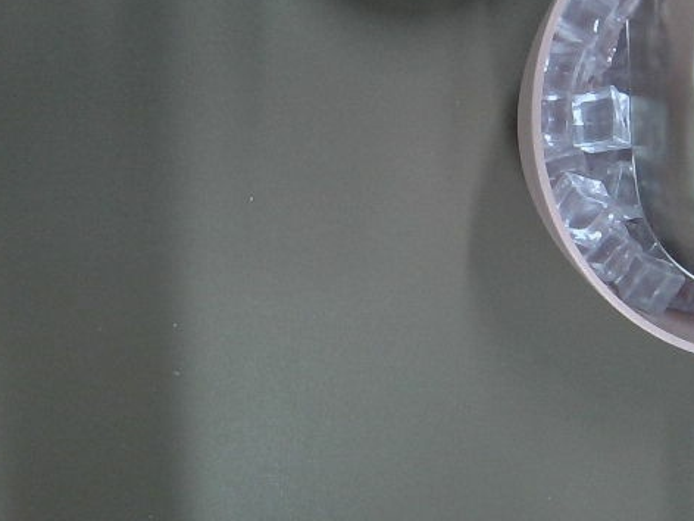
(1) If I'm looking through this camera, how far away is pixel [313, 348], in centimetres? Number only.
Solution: 35.0
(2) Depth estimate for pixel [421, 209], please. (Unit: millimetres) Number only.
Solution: 346
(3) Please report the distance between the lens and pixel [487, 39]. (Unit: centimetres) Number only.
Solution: 33.8
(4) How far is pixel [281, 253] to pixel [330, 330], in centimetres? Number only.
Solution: 4.6
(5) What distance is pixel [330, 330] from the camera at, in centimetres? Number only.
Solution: 35.0
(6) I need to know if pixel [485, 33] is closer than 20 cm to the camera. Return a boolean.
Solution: false
